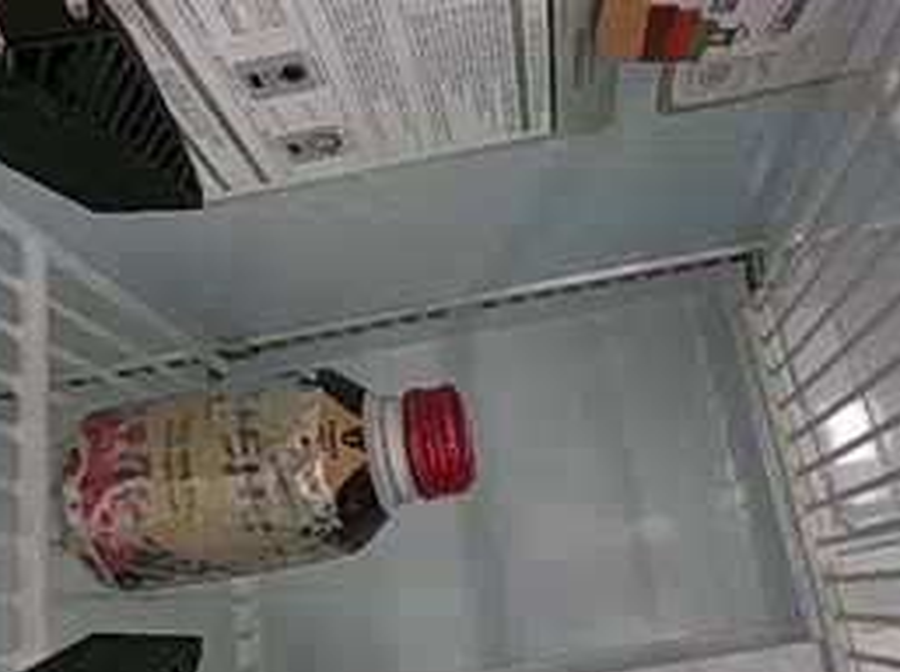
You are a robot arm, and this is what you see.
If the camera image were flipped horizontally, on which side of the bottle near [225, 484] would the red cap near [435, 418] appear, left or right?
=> left
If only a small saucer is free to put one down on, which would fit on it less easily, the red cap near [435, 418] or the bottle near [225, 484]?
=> the bottle
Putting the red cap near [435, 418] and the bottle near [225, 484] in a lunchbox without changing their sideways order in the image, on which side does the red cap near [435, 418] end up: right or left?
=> right
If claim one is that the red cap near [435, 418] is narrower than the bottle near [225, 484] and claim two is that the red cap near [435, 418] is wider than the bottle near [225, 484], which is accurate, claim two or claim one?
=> claim one
